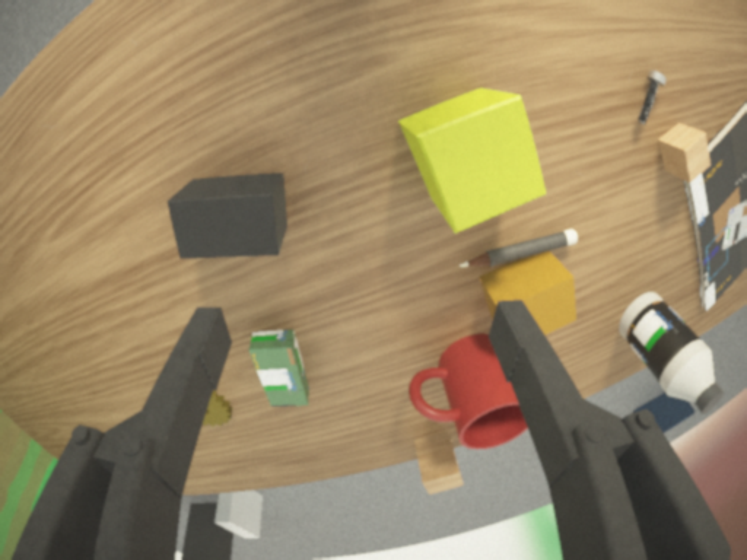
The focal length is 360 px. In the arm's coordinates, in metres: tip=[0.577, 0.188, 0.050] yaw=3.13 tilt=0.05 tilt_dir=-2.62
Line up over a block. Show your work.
Block: pixel (476, 155)
Going straight down, the gripper lands at: (347, 176)
Offset right in the image ≈ 0.063 m
Offset up in the image ≈ 0.028 m
Image right, in the arm's axes = (cos(yaw), sin(yaw)) = (cos(3.13), sin(3.13)) = (-1.000, 0.012)
Image up, in the arm's axes = (-sin(yaw), cos(yaw)) = (-0.012, -1.000)
Move = offset right × image right + offset up × image up = 0.063 × (-1.000, 0.012) + 0.028 × (-0.012, -1.000) = (-0.063, -0.027) m
New position = tip + move = (0.577, 0.188) + (-0.063, -0.027) = (0.514, 0.161) m
Distance to move = √((-0.063)² + (-0.027)²) = 0.069 m
Lined up to begin with (within 0.02 m)? 0.069 ≥ 0.02, so no
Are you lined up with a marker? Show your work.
Marker: pixel (524, 248)
Going straight down, the gripper lands at: (347, 176)
Offset right in the image ≈ 0.129 m
Offset up in the image ≈ -0.051 m
Image right, in the arm's axes = (cos(yaw), sin(yaw)) = (cos(3.13), sin(3.13)) = (-1.000, 0.012)
Image up, in the arm's axes = (-sin(yaw), cos(yaw)) = (-0.012, -1.000)
Move = offset right × image right + offset up × image up = 0.129 × (-1.000, 0.012) + (-0.051) × (-0.012, -1.000) = (-0.128, 0.053) m
New position = tip + move = (0.577, 0.188) + (-0.128, 0.053) = (0.449, 0.241) m
Distance to move = √((-0.128)² + 0.053²) = 0.139 m
Lined up (within 0.02 m)? 0.139 ≥ 0.02, so no
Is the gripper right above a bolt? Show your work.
Bolt: pixel (649, 94)
Going straight down, the gripper lands at: (347, 176)
Offset right in the image ≈ 0.224 m
Offset up in the image ≈ 0.082 m
Image right, in the arm's axes = (cos(yaw), sin(yaw)) = (cos(3.13), sin(3.13)) = (-1.000, 0.012)
Image up, in the arm's axes = (-sin(yaw), cos(yaw)) = (-0.012, -1.000)
Move = offset right × image right + offset up × image up = 0.224 × (-1.000, 0.012) + 0.082 × (-0.012, -1.000) = (-0.225, -0.079) m
New position = tip + move = (0.577, 0.188) + (-0.225, -0.079) = (0.352, 0.109) m
Distance to move = √((-0.225)² + (-0.079)²) = 0.238 m
Lined up (within 0.02 m)? 0.238 ≥ 0.02, so no
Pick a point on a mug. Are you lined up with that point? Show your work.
Mug: pixel (473, 394)
Going straight down, the gripper lands at: (347, 176)
Offset right in the image ≈ 0.089 m
Offset up in the image ≈ -0.148 m
Image right, in the arm's axes = (cos(yaw), sin(yaw)) = (cos(3.13), sin(3.13)) = (-1.000, 0.012)
Image up, in the arm's axes = (-sin(yaw), cos(yaw)) = (-0.012, -1.000)
Move = offset right × image right + offset up × image up = 0.089 × (-1.000, 0.012) + (-0.148) × (-0.012, -1.000) = (-0.087, 0.149) m
New position = tip + move = (0.577, 0.188) + (-0.087, 0.149) = (0.490, 0.337) m
Distance to move = √((-0.087)² + 0.149²) = 0.173 m
Lined up (within 0.02 m)? 0.173 ≥ 0.02, so no
